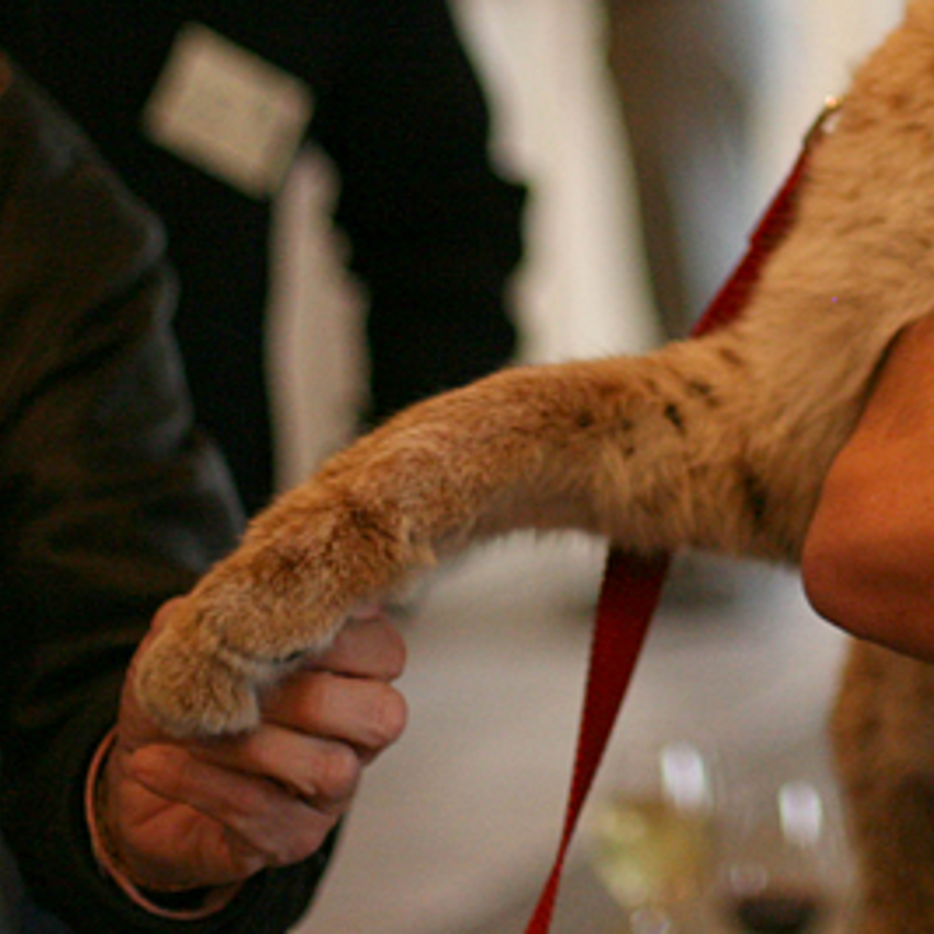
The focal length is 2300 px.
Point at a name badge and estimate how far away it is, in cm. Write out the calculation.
Location: (229, 113)
Endpoints: (169, 61), (288, 166)
Size in the image = sqrt((288 - 169)**2 + (166 - 61)**2) = 159 px
Real size ~ 8.0 cm
Distance = focal length * real size / size in the image = 2300 * 8.0 / 159 = 115.7 cm
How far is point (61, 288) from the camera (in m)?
0.700
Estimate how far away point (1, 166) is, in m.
0.711
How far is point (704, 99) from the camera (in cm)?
147.1
